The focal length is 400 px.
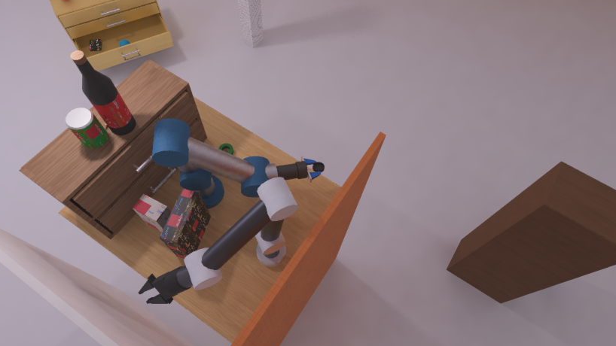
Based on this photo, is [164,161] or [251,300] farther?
[251,300]

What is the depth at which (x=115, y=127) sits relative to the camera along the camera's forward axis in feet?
3.893

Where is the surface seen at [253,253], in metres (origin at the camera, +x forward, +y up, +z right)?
(1.424, -0.288, -0.194)

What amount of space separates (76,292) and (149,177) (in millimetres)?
423

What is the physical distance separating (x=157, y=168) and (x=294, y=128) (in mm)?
1449

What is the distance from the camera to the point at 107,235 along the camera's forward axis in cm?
139.2

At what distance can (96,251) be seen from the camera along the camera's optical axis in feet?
7.634

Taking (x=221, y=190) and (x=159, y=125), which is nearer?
(x=159, y=125)

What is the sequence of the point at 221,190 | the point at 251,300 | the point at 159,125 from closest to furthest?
1. the point at 159,125
2. the point at 251,300
3. the point at 221,190

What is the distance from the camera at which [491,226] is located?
195.7 centimetres

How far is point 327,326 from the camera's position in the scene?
2192 millimetres

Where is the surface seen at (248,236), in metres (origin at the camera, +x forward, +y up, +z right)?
(1.039, -0.165, -0.153)

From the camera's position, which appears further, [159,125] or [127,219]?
[127,219]

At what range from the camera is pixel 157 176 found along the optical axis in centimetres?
144.6

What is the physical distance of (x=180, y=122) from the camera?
117.6 centimetres

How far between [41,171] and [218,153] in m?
0.497

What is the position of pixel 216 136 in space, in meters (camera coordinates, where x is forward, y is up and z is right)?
(1.636, 0.149, -0.373)

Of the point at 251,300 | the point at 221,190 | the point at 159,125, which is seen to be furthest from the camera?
the point at 221,190

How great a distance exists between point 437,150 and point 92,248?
7.415 feet

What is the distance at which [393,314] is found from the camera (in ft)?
7.338

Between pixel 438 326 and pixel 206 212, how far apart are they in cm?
153.2

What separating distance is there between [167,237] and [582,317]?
2362 millimetres

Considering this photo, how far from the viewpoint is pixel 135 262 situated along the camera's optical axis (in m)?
1.394
